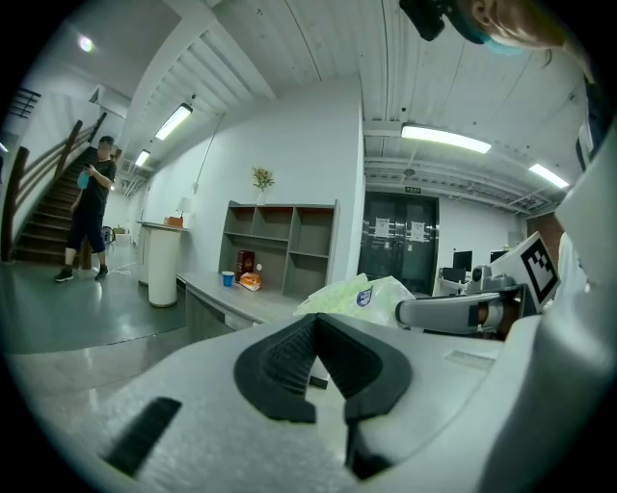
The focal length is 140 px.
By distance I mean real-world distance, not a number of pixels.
Pixel (250, 247) is how far from pixel (413, 263)? A rough figure will do. About 340 cm.
Along the viewing direction, how far away is pixel (416, 192)? A rough figure will do. About 245 cm.
hey which is further back, pixel (387, 140) or pixel (250, 247) Pixel (387, 140).
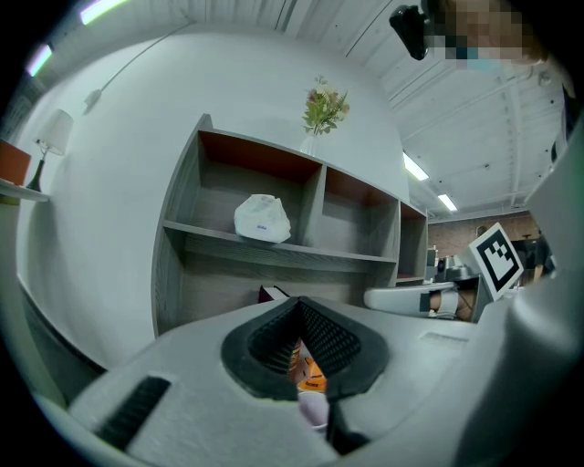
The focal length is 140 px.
Pixel (285, 122) is how far from pixel (286, 163)? A rough figure will do. About 25 cm.
Along the viewing direction, how far away is pixel (286, 163)? A rough figure will do. About 33 cm.
hey which is further back, pixel (360, 313) or pixel (285, 122) Pixel (285, 122).
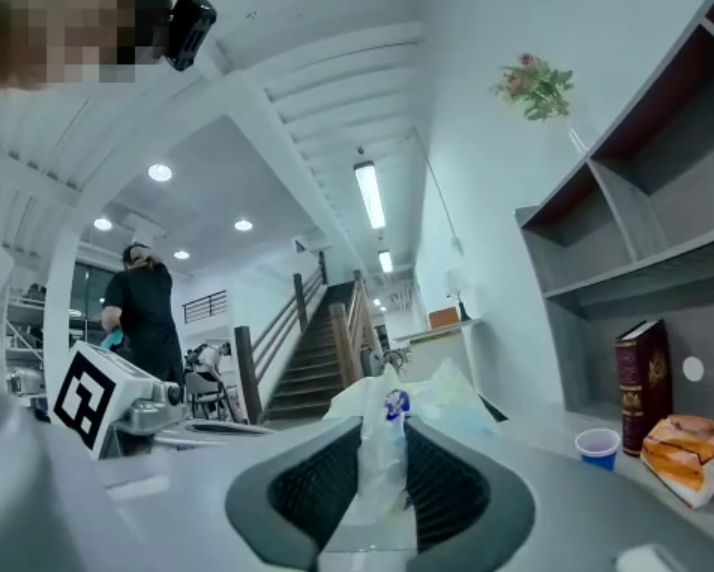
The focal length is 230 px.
Pixel (377, 162) is how far from pixel (393, 301)? A rough figure will do. About 276 cm.
Along the viewing direction, how far away is pixel (392, 191)? A rough figure will do. About 275 cm.
hey which is further back, pixel (393, 301) or pixel (482, 386) Pixel (393, 301).
